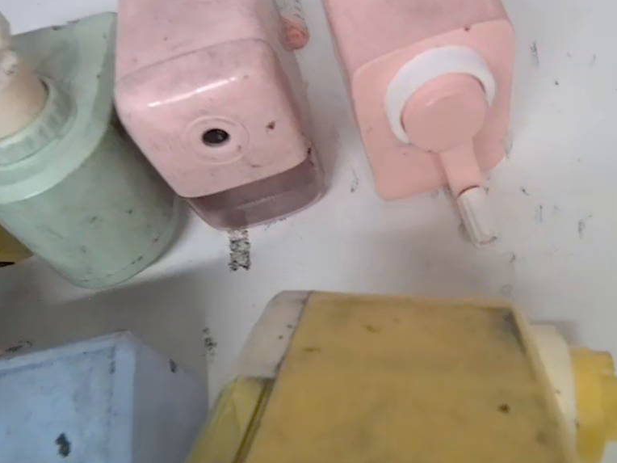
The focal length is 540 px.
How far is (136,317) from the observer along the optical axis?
23.7cm

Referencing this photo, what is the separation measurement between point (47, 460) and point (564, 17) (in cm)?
26.2

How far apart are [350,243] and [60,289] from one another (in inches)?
5.09

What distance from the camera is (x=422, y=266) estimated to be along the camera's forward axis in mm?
213

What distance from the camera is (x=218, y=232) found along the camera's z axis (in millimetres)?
246

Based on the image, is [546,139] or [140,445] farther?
[546,139]

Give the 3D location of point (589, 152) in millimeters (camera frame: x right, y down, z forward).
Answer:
(118, -31, 215)

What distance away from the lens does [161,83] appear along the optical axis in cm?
17.8

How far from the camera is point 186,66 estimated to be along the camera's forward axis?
17.7 centimetres

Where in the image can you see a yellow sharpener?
[407, 451]

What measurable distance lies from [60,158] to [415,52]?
11.9 cm

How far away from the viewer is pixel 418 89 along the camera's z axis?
0.541 feet

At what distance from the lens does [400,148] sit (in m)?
0.194

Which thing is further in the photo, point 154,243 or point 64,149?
point 154,243

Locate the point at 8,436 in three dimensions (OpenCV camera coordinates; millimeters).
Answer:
(-83, 54, 164)

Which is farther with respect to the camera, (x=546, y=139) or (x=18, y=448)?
(x=546, y=139)

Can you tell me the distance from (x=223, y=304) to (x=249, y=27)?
0.334 ft

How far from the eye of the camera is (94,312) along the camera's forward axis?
0.244m
